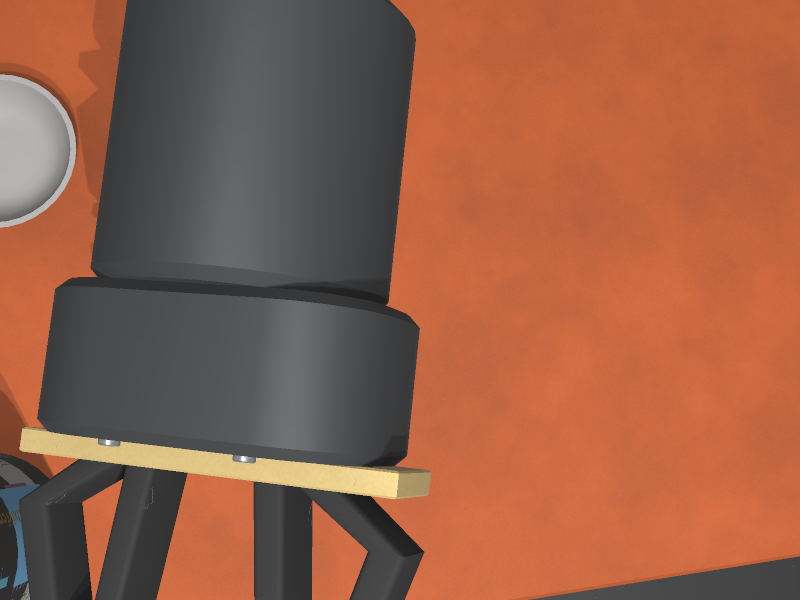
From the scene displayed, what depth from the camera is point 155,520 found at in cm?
25.6

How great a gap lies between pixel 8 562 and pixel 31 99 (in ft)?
0.819

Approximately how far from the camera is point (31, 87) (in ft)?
1.835

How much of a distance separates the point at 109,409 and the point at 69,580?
5.6cm

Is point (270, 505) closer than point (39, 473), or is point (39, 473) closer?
point (270, 505)

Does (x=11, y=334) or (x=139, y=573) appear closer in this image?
(x=139, y=573)

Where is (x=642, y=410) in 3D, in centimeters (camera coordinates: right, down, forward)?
(13.0, 5.9, 57.4)

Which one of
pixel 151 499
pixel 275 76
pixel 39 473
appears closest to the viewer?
pixel 275 76

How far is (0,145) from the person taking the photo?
1.875 feet

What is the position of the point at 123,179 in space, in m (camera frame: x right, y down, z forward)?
(-0.061, -0.027, 0.237)

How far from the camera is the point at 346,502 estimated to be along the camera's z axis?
0.771ft

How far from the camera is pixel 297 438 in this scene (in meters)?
0.221

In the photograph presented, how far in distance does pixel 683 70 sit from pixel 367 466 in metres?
0.434

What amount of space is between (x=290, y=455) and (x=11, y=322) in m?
0.388

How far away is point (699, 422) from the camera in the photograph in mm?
574

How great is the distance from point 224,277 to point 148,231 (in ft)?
0.065

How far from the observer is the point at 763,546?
0.567 meters

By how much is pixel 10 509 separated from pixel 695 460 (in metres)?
0.345

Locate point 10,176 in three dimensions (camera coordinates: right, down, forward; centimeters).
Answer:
(-20.8, -6.6, 57.0)

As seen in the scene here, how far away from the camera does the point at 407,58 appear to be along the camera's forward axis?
0.257m

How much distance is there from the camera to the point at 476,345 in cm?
57.4

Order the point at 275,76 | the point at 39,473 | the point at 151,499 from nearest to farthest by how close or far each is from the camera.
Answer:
the point at 275,76 → the point at 151,499 → the point at 39,473
